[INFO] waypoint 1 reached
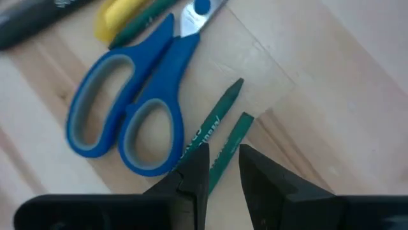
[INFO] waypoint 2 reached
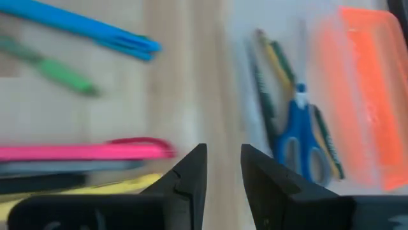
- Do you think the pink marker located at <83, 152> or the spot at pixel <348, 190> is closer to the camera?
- the pink marker located at <83, 152>
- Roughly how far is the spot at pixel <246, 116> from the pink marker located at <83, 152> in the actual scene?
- about 0.146 metres
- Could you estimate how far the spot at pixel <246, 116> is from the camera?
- about 0.211 metres
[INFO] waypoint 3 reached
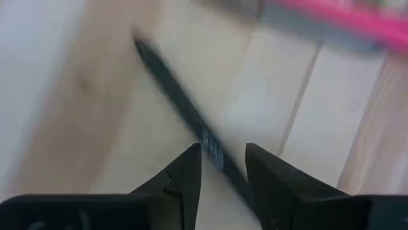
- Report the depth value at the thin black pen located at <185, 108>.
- about 0.117 metres
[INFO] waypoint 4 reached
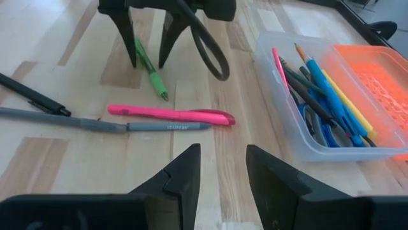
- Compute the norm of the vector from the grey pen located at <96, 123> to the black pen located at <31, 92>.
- about 0.074 metres
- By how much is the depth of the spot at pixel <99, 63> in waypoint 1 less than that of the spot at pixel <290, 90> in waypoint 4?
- 0.165 metres
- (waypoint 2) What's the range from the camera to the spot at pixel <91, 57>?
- about 0.166 metres
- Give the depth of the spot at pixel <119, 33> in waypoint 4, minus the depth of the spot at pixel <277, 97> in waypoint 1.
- 0.182 metres
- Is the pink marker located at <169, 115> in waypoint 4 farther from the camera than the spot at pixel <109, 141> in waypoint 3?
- yes
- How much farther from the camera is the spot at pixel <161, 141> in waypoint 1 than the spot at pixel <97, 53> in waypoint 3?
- 0.021 metres
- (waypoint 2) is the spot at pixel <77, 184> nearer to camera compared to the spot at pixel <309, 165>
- yes
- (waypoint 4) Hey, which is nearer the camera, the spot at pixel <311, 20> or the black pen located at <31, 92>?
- the black pen located at <31, 92>
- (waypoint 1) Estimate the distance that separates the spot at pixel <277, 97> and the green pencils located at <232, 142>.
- about 0.038 metres
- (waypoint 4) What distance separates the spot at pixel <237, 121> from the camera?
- about 0.247 metres
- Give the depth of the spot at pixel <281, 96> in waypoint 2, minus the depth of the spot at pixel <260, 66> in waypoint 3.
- 0.107 metres
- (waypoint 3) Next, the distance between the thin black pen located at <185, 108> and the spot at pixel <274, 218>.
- about 0.069 metres
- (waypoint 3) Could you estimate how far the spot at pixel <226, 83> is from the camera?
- about 0.120 metres
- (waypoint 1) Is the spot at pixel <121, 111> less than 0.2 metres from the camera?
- yes
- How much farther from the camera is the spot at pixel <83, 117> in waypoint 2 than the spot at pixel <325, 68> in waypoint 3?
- 0.029 metres
